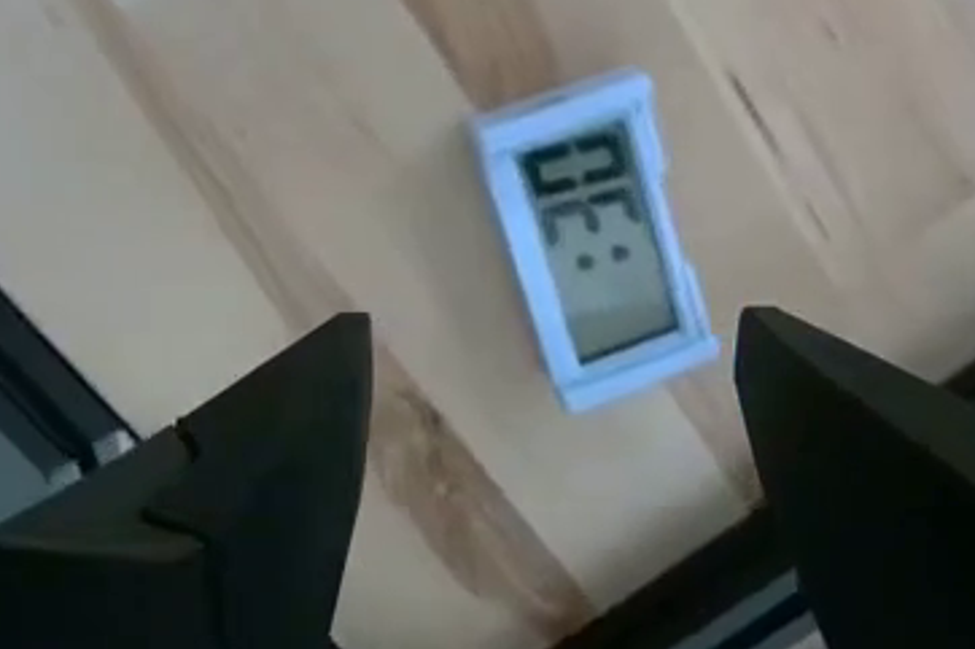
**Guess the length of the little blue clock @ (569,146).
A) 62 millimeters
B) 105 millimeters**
A

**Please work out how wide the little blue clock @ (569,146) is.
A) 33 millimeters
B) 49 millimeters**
A

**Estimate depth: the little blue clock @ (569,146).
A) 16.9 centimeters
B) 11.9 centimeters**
A

